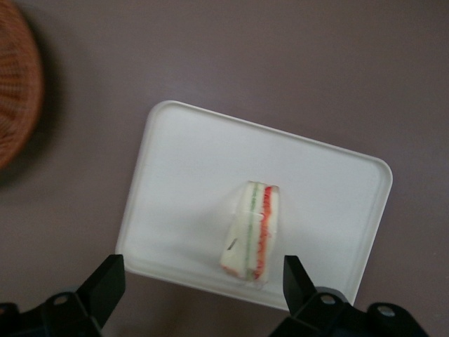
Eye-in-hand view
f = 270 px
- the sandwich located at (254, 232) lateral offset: 5.2 cm right.
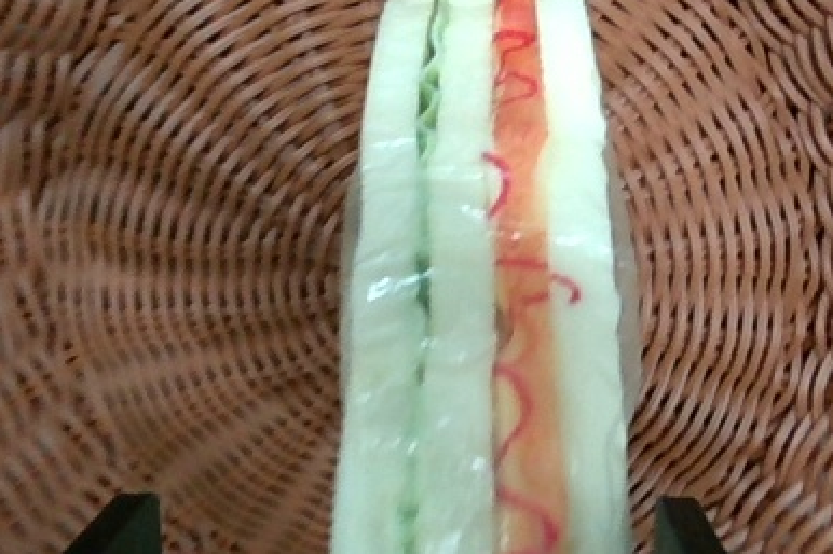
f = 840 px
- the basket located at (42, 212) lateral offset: 11.0 cm left.
